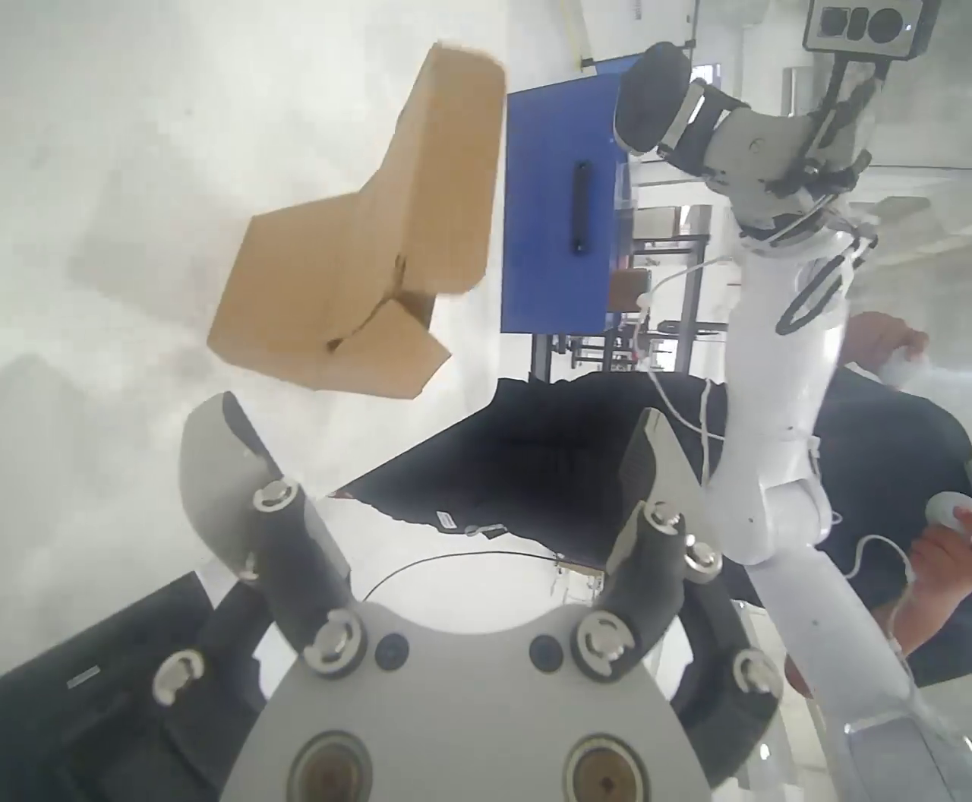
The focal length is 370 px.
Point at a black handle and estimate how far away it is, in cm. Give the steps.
Pixel: (582, 171)
Edges: (578, 254), (582, 161)
Apparent size = sqrt((582 - 578)**2 + (254 - 161)**2) = 93 px
Real size ~ 13.9 cm
Depth = focal length * real size / apparent size = 370 * 13.9 / 93 = 55.3 cm
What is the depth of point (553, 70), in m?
2.84
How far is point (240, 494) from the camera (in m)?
0.09
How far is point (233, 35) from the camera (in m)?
0.17
